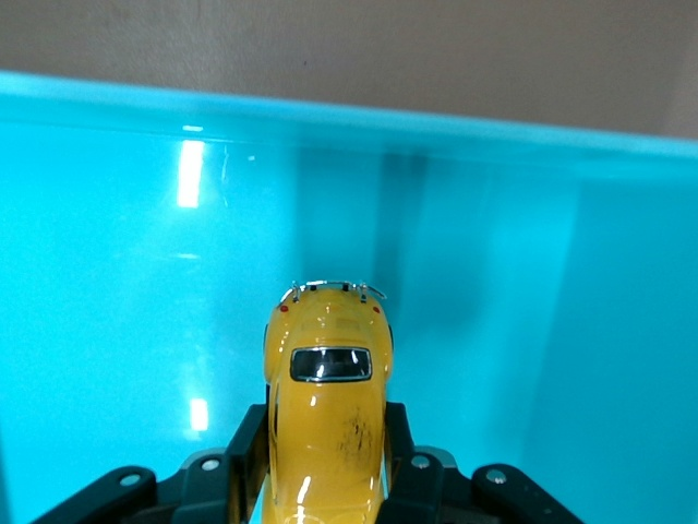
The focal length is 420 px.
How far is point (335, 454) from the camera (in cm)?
13.6
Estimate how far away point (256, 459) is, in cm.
14.0
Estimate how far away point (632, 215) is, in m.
0.198
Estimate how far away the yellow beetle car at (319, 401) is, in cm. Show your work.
True size ≈ 3.9 cm
Edge pixels: (269, 401), (385, 403)
Size in the image = √((385 − 269)² + (403 − 401)²) = 116 px
Depth = focal length × true size ÷ size in the image = 420 × 3.9 ÷ 116 = 14.1 cm
